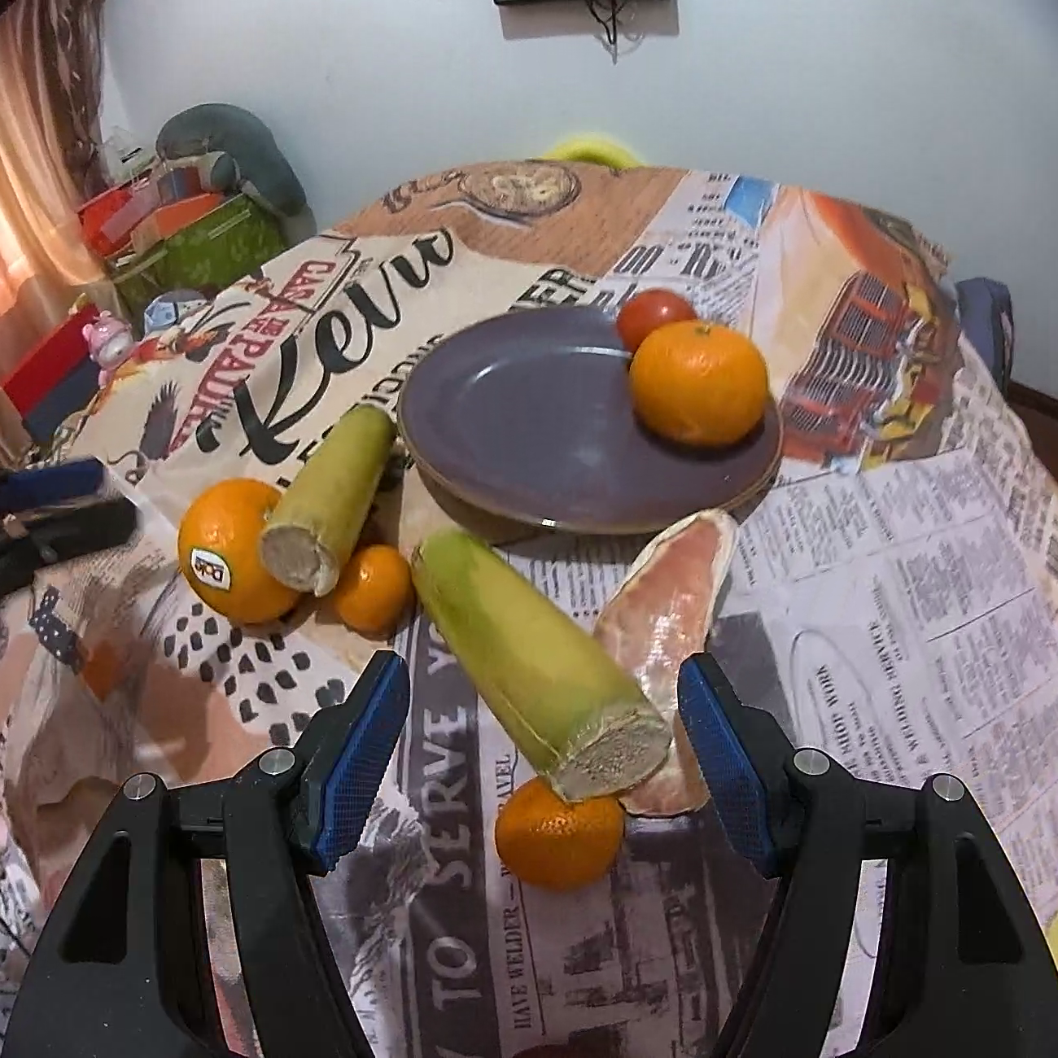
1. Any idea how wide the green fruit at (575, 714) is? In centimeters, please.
3.3
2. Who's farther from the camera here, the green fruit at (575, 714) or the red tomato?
red tomato
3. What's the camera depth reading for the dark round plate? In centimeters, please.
25.3
